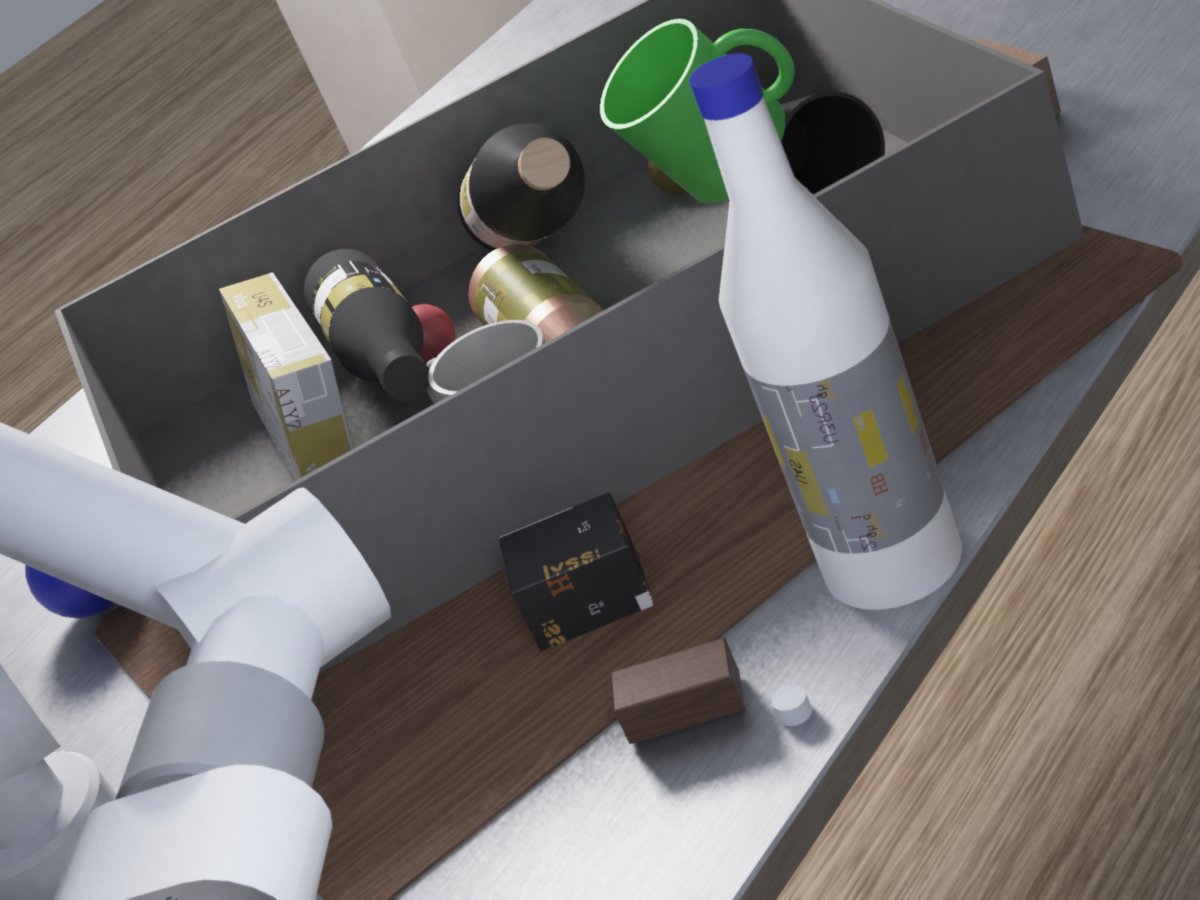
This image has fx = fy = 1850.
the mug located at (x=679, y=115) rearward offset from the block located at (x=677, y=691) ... 25.8 centimeters
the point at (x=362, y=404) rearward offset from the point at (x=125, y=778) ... 59.3 centimeters
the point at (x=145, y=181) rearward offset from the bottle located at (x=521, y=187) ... 339.5 centimeters
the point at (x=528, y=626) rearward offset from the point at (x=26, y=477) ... 19.8 centimeters
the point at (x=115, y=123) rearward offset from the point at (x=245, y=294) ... 367.9 centimeters
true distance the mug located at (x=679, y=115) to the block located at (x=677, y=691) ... 42.5 centimeters
